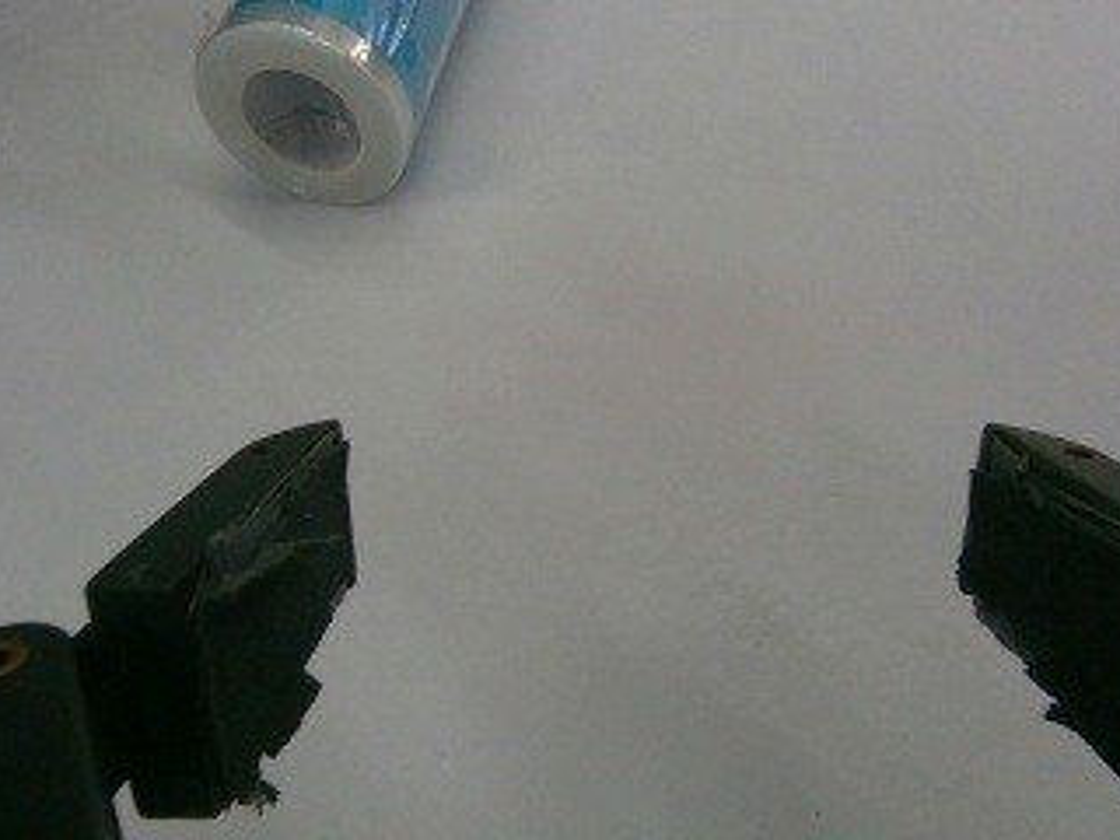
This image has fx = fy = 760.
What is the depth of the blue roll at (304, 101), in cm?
21.1
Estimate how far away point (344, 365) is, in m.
0.208
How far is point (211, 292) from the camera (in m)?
0.223
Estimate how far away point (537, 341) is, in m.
0.211
